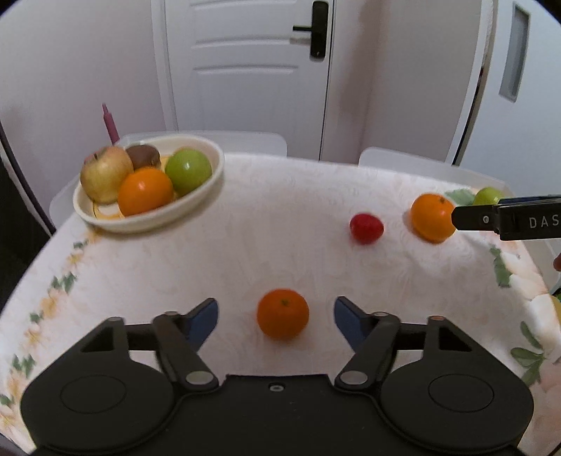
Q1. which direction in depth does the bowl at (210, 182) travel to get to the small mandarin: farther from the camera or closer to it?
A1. Closer.

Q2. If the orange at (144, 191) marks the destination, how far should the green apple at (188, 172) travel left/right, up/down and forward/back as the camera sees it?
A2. 32 mm to the left, 26 mm down, 36 mm back.

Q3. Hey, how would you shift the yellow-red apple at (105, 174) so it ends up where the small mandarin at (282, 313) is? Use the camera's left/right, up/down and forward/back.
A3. 199 mm to the right, 125 mm down, 78 mm back.

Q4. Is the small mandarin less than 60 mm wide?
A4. Yes.

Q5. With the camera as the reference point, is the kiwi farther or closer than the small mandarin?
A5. Farther.

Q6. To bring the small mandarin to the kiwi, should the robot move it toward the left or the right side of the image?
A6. Left.

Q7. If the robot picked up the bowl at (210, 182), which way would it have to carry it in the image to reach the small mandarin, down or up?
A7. Down.

